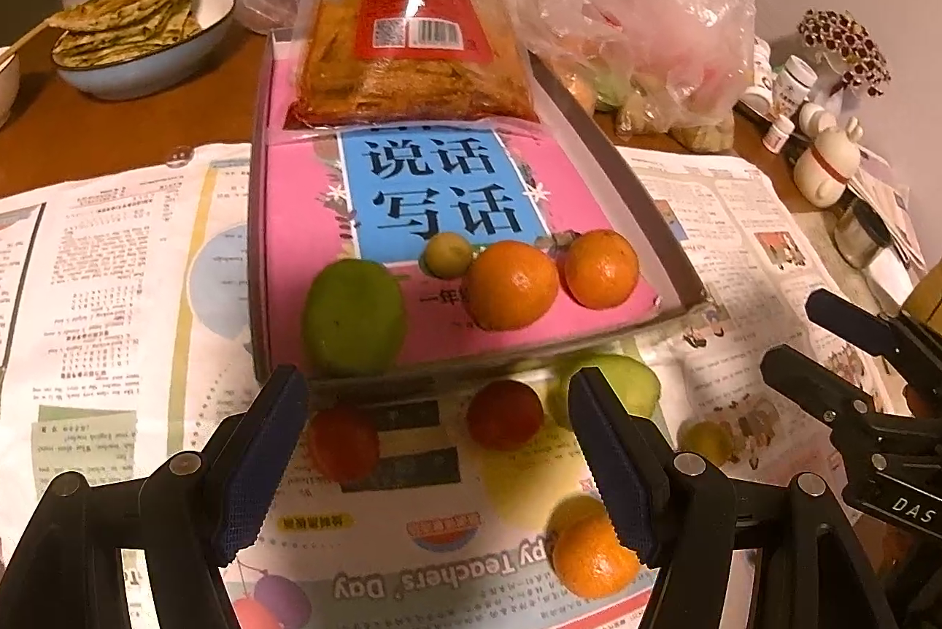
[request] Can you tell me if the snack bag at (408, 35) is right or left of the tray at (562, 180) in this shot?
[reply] left
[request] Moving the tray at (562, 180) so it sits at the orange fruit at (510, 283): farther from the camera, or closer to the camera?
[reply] closer
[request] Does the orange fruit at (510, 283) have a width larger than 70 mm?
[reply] Nope.
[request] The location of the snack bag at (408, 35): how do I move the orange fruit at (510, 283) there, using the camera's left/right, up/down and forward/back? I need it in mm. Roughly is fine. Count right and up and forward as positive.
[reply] -52, 155, 76
